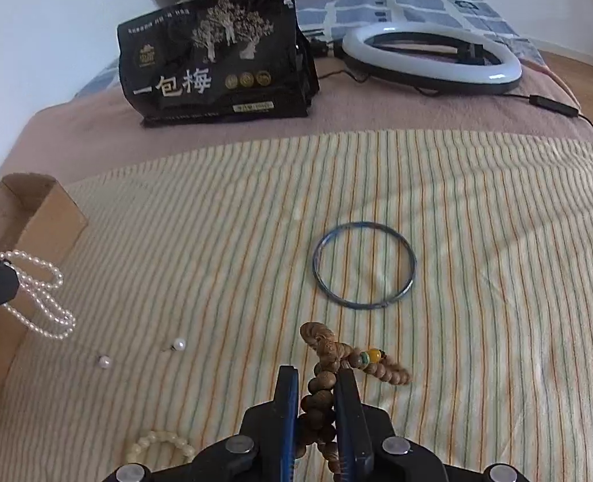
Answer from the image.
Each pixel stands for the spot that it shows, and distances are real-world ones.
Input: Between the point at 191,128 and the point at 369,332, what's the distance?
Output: Around 31.9 cm, point to point.
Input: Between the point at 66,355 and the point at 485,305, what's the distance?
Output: Around 31.9 cm, point to point.
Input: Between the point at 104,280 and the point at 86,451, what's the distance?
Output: Around 14.5 cm, point to point.
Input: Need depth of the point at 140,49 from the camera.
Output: I'd say 35.7 cm.
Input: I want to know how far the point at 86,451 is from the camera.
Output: That's 18.4 cm.
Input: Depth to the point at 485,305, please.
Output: Maybe 20.4 cm.
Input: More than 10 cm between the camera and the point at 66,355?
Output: Yes
